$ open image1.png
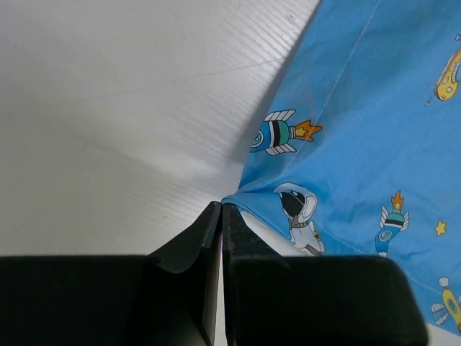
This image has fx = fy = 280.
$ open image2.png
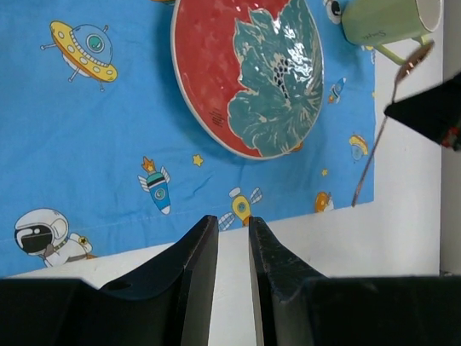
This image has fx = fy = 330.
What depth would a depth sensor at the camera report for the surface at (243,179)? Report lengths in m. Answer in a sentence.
From the viewpoint of this photo, the surface at (243,179) is 0.377 m away.

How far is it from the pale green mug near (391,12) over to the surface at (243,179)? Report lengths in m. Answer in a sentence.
The straight-line distance between the pale green mug near (391,12) and the surface at (243,179) is 0.290 m.

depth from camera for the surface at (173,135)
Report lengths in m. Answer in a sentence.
The distance between the lens and the surface at (173,135) is 0.323 m.

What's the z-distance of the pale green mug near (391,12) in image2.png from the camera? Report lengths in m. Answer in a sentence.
The pale green mug near (391,12) in image2.png appears at a camera distance of 0.423 m.

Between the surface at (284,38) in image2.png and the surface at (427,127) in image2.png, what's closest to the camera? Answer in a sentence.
For the surface at (284,38) in image2.png versus the surface at (427,127) in image2.png, closer to the camera is the surface at (427,127) in image2.png.

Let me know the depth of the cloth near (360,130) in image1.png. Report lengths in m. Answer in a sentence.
From the lens, the cloth near (360,130) in image1.png is about 0.179 m away.

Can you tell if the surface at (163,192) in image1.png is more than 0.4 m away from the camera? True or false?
false

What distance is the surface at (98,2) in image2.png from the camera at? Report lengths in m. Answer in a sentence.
The camera's distance to the surface at (98,2) in image2.png comes out to 0.278 m.

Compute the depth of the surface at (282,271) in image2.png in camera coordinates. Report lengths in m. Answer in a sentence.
The distance from the camera to the surface at (282,271) in image2.png is 0.082 m.

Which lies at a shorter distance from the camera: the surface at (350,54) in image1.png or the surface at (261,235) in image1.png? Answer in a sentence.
Between the surface at (350,54) in image1.png and the surface at (261,235) in image1.png, the one closer to the camera is the surface at (350,54) in image1.png.

